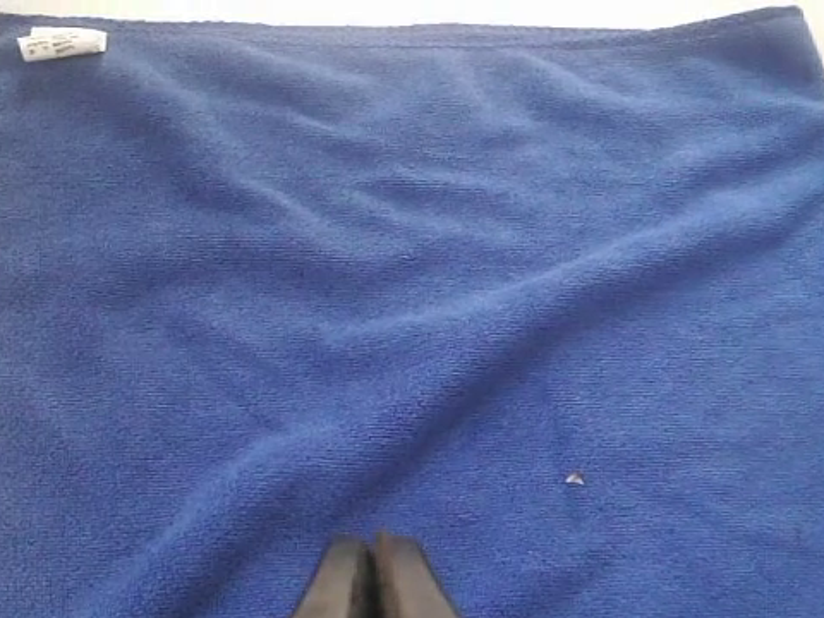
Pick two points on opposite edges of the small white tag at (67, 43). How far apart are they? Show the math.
Actual span ≈ 3.2 cm
Edge pixels: (18, 43), (105, 43)
Apparent span = 105 - 18 = 87 px
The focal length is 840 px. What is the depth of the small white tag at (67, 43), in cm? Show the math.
Depth = focal length · actual span / apparent span = 840 · 3.2 / 87 = 30.9 cm
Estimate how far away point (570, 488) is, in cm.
26.4
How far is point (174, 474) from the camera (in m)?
0.26
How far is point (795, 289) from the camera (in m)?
0.30
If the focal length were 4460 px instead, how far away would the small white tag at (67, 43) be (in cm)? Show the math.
Depth = focal length · actual span / apparent span = 4460 · 3.2 / 87 = 164.0 cm
